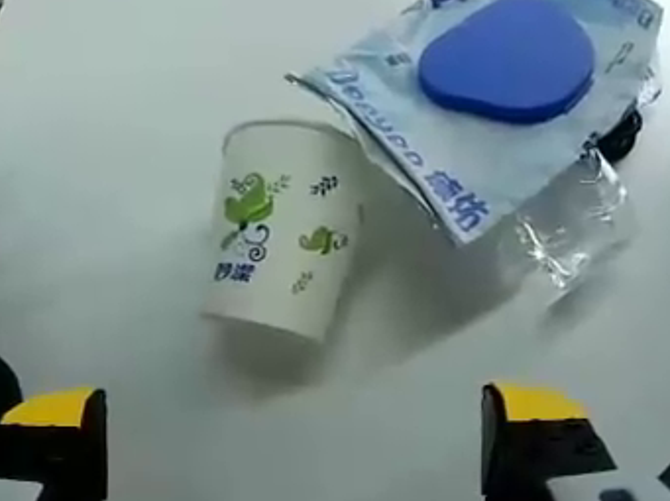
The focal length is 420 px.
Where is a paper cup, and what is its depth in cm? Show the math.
Pixel: (291, 175)
Edges: (274, 328), (299, 123)
Apparent span = √((299 - 274)² + (328 - 123)²) = 207 px
True span ≈ 7.9 cm
Depth = focal length · true span / apparent span = 420 · 7.9 / 207 = 16.0 cm
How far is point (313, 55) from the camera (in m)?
0.286
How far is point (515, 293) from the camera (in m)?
0.186
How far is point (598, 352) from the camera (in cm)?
16.3
